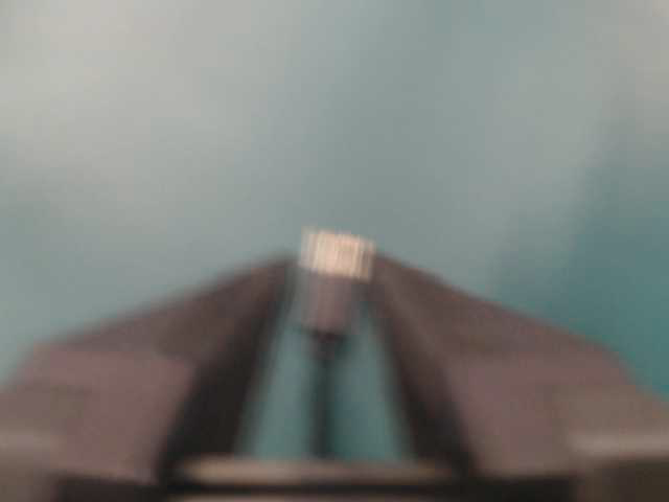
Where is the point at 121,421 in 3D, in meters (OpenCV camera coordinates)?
(-0.022, 0.017, 0.071)

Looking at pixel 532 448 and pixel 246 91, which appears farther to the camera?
pixel 246 91

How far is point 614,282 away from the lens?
0.659 ft

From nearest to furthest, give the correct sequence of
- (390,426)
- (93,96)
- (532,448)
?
(532,448)
(390,426)
(93,96)

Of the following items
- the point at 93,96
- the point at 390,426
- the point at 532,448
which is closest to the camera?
the point at 532,448

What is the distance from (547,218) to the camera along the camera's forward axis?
8.16 inches

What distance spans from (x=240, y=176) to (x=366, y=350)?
0.066 metres

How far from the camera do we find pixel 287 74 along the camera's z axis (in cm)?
22.1

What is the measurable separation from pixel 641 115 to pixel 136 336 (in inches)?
7.68

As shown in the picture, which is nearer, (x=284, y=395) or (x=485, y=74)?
(x=284, y=395)

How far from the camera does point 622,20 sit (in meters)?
0.234

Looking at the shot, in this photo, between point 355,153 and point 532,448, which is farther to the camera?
point 355,153

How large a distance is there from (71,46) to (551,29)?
16.1 centimetres

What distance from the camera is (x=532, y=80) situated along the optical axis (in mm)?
225

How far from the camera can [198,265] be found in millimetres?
192

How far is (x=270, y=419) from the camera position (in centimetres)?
17.5

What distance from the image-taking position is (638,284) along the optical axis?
7.92 inches

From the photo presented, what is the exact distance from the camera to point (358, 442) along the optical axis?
0.172 meters

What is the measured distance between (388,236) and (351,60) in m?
0.064

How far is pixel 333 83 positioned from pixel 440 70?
36mm

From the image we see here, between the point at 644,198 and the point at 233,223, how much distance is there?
12.8 centimetres

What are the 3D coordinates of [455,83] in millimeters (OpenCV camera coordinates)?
(41, -58, 223)

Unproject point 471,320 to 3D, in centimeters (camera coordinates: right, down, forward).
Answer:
(2.0, 0.9, 9.8)
